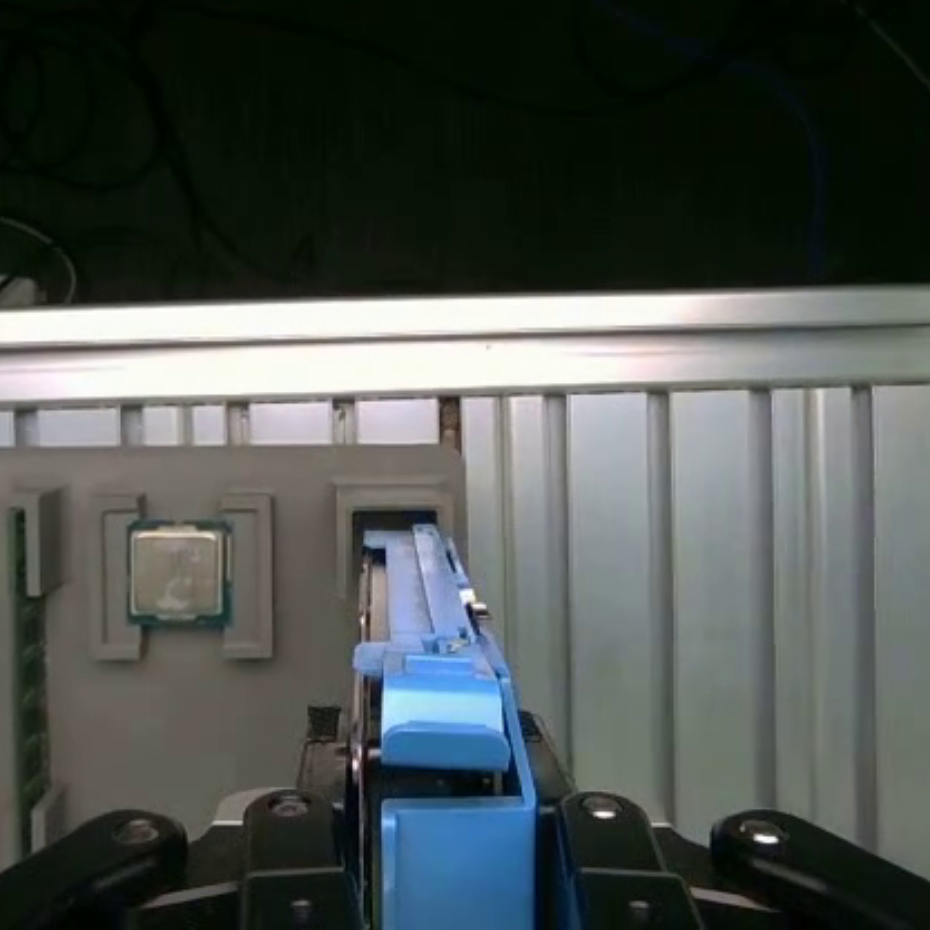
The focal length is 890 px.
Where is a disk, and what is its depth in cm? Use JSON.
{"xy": [420, 607], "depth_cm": 17.5}
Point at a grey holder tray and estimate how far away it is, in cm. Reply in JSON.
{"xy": [177, 754], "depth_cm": 32.6}
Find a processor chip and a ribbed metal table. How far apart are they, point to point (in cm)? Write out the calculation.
Processor chip: at (177, 576), depth ≈ 31.4 cm
Ribbed metal table: at (783, 594), depth ≈ 34.1 cm
Difference across the image ≈ 22.9 cm
Depth difference = 34.1 - 31.4 = 2.7 cm
Distance = sqrt(difference across the image^2 + depth difference^2) = sqrt(22.9^2 + 2.7^2) = 23.1 cm
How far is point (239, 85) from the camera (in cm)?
116.4
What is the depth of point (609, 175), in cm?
118.2
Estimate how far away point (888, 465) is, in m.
0.341
